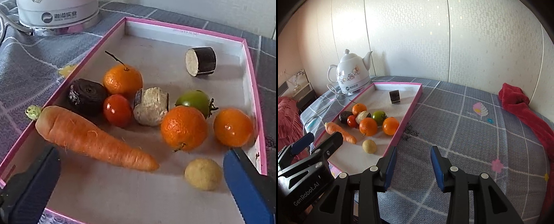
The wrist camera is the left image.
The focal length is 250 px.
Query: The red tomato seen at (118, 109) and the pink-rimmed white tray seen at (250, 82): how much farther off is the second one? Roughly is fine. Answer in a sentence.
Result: The difference in camera distance, the pink-rimmed white tray seen at (250, 82) minus the red tomato seen at (118, 109), is 4 cm.
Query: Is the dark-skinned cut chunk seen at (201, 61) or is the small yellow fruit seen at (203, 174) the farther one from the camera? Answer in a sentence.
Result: Ranking the dark-skinned cut chunk seen at (201, 61) and the small yellow fruit seen at (203, 174) by depth, the farther comes out as the dark-skinned cut chunk.
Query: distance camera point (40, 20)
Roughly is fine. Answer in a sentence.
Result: Seen from the camera, point (40, 20) lies at a depth of 35 cm.
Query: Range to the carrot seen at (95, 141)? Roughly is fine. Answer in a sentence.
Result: Seen from the camera, the carrot seen at (95, 141) lies at a depth of 19 cm.
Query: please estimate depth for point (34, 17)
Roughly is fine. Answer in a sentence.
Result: The camera's distance to point (34, 17) comes out to 35 cm.
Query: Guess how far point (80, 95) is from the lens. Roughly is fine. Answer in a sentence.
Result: The image puts point (80, 95) at a depth of 22 cm.
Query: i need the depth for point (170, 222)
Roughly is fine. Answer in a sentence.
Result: From the lens, point (170, 222) is about 17 cm away.
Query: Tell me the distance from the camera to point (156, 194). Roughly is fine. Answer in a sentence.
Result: The camera depth at point (156, 194) is 19 cm.
